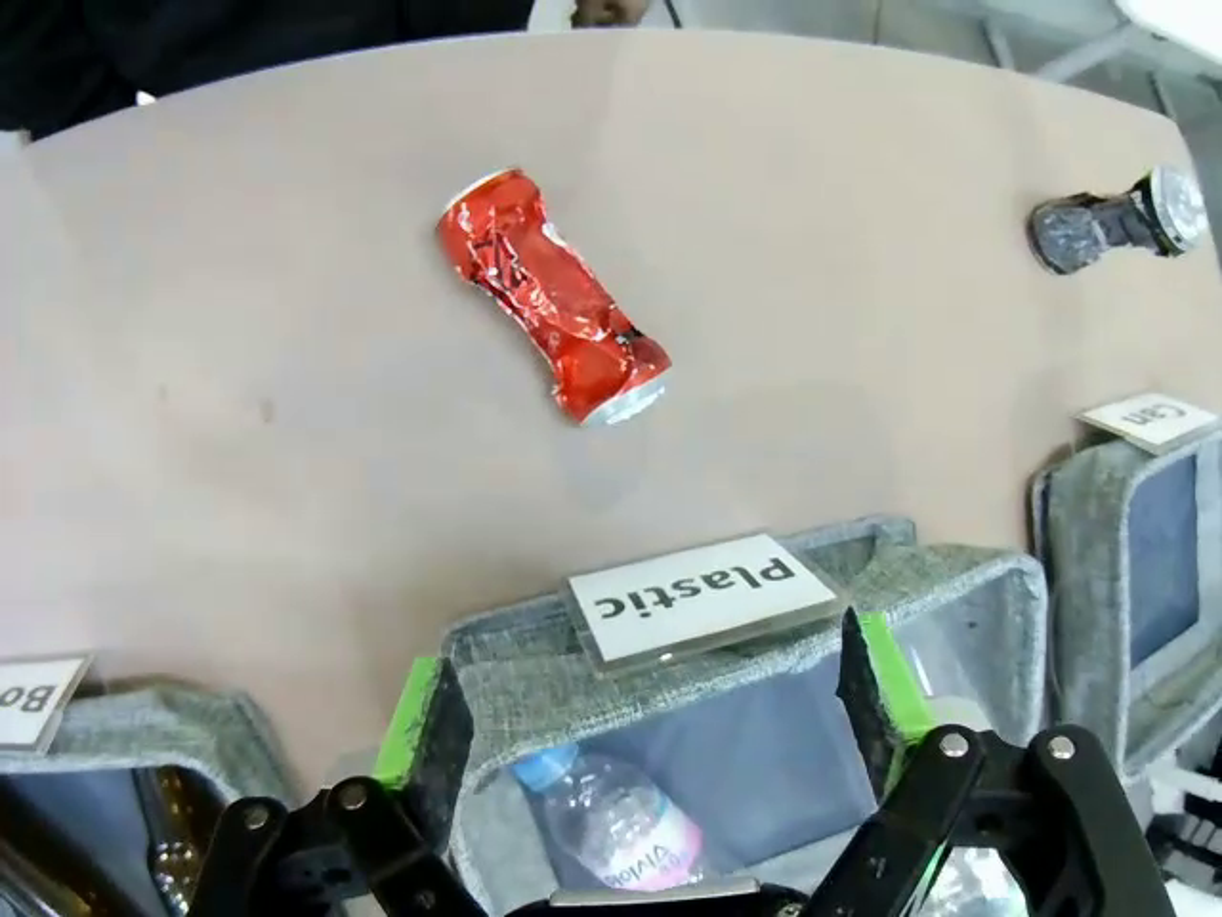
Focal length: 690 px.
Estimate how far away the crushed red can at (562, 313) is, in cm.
31.2
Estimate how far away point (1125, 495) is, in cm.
33.0
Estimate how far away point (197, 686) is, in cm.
29.4
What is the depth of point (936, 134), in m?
0.396
